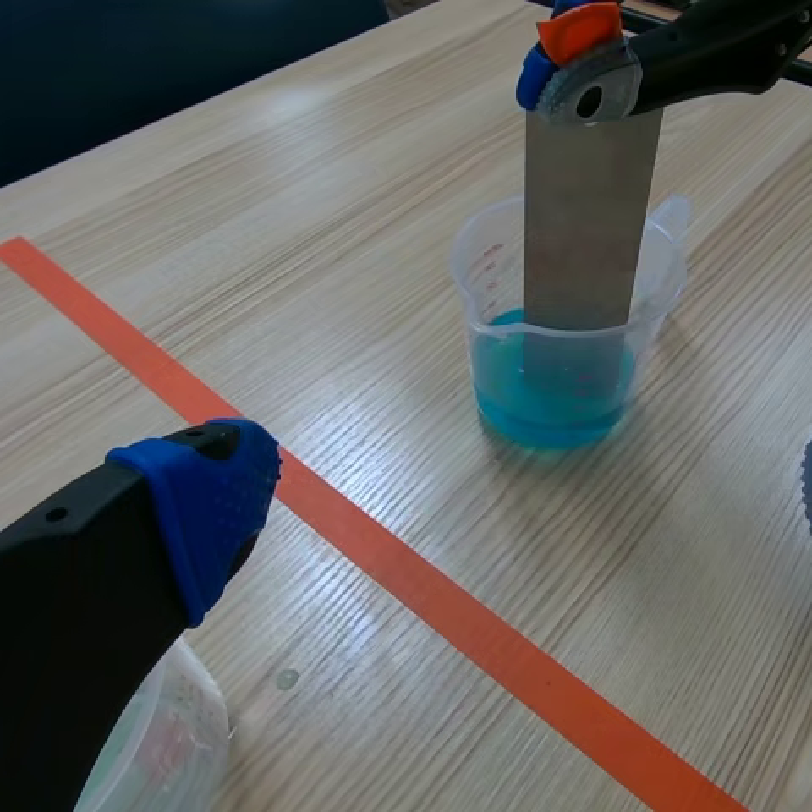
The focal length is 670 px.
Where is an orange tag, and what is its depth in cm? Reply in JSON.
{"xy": [579, 29], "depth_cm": 17.0}
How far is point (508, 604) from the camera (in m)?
0.263
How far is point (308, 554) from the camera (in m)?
0.276
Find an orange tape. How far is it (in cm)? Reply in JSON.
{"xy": [594, 726], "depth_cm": 23.4}
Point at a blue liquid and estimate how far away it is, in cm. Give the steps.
Position in the image: (554, 393)
Endpoints: (476, 390), (628, 390)
Span in the image = 628 - 476 = 152 px
Actual span ≈ 6.8 cm
Depth = focal length * actual span / span in the image = 670 * 6.8 / 152 = 30.0 cm
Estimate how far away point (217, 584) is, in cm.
9.8
